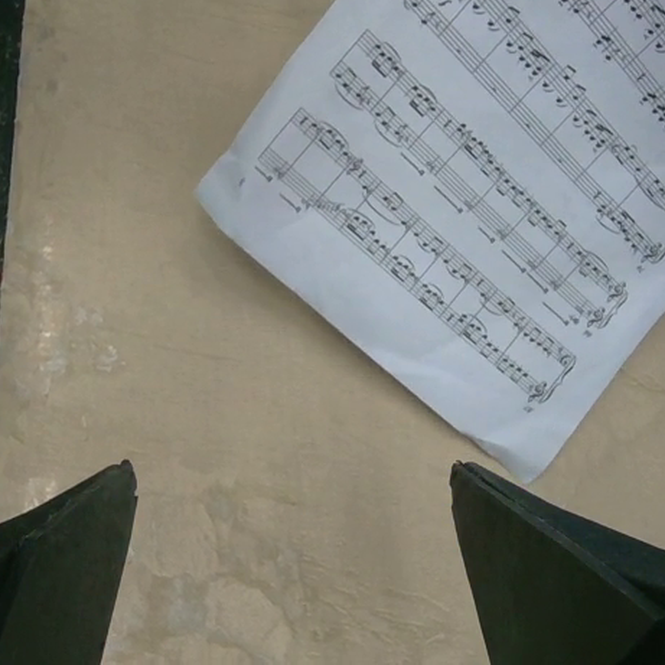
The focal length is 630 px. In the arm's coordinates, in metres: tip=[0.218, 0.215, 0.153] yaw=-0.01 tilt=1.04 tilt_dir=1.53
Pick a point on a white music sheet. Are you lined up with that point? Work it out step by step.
White music sheet: pixel (522, 131)
Going straight down, the gripper lands at: (274, 502)
Offset right in the image ≈ 0.107 m
Offset up in the image ≈ 0.157 m
Image right, in the arm's axes = (cos(yaw), sin(yaw)) = (cos(-0.01), sin(-0.01)) = (1.000, -0.010)
Image up, in the arm's axes = (-sin(yaw), cos(yaw)) = (0.010, 1.000)
Move = offset right × image right + offset up × image up = 0.107 × (1.000, -0.010) + 0.157 × (0.010, 1.000) = (0.109, 0.156) m
Goal = tip + move = (0.218, 0.215) + (0.109, 0.156) = (0.327, 0.371) m
Distance to move = √(0.109² + 0.156²) = 0.190 m
Lined up (within 0.02 m)? 0.190 ≥ 0.02, so no
